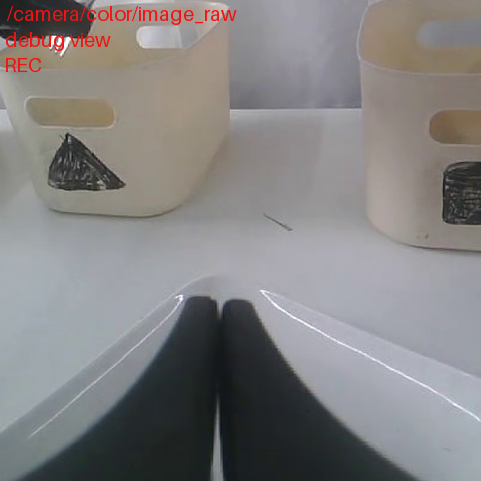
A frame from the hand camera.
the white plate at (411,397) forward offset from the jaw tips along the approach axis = 6.9 inches.
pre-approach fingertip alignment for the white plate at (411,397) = Right by 4.5 inches and down by 6.5 inches.
